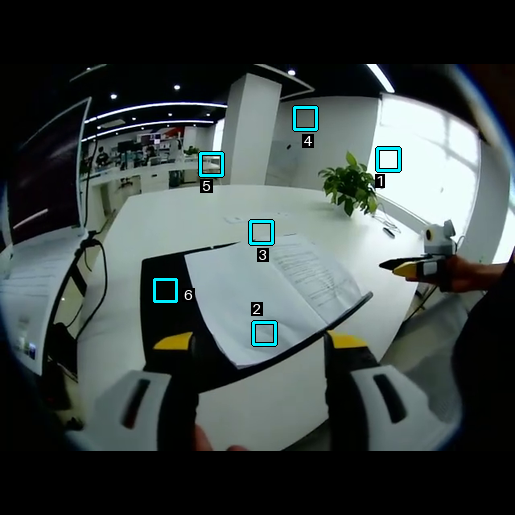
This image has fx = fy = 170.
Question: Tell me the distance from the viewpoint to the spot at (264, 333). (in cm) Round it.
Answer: I'd estimate 25 centimetres.

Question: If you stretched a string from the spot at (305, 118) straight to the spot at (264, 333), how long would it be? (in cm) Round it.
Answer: Around 361 centimetres, point to point.

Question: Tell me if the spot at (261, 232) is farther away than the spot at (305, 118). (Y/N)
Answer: N

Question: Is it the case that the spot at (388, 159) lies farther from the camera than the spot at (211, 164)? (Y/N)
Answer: N

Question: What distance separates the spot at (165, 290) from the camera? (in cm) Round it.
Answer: Estimated at 29 centimetres.

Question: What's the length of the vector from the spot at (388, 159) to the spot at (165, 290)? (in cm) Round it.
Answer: Looks like 278 centimetres.

